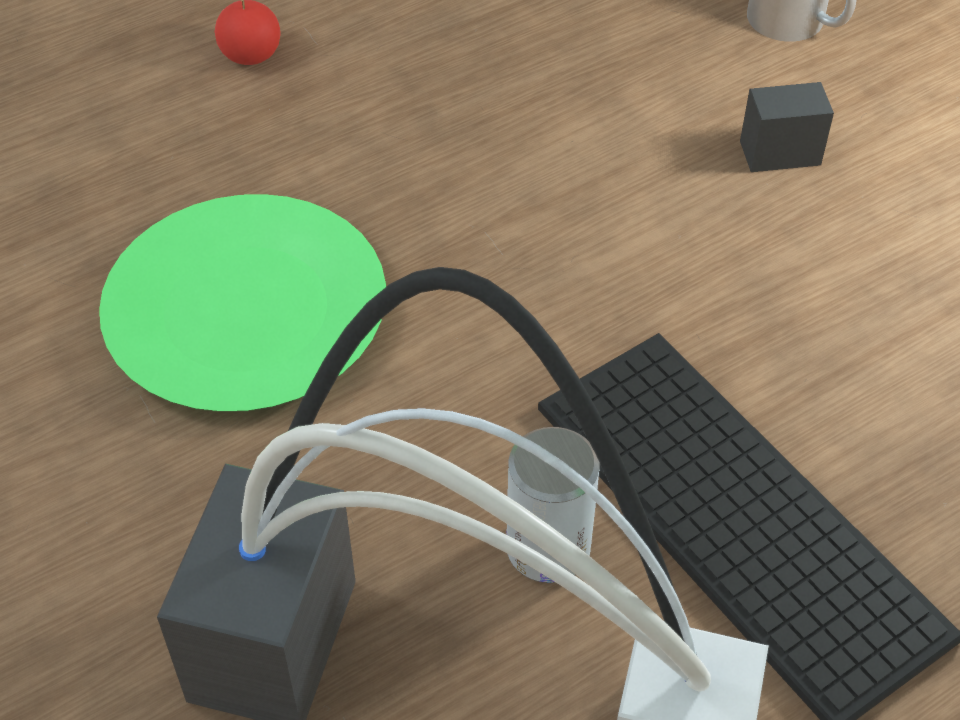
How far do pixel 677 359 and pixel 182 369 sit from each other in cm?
42.2

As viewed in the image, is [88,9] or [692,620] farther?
[88,9]

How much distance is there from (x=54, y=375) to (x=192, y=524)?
202 millimetres

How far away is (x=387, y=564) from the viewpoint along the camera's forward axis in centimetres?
118.2

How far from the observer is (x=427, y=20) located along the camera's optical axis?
1.589 meters

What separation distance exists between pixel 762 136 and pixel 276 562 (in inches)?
25.73

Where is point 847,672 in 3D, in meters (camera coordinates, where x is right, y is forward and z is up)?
(0.269, 1.109, -0.229)

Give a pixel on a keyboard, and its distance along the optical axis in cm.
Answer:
(761, 536), 117.7 cm

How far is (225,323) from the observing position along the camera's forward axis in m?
1.328

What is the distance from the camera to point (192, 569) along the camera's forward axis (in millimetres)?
1027

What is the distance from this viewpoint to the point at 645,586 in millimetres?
1169

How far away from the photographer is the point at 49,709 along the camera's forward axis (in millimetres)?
1106

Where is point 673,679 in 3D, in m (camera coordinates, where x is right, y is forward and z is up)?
(0.130, 1.014, -0.214)

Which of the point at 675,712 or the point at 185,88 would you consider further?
the point at 185,88

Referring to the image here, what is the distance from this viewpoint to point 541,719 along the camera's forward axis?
43.35 inches

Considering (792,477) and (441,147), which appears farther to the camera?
(441,147)

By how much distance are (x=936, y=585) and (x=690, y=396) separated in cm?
24.6

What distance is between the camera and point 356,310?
1326mm
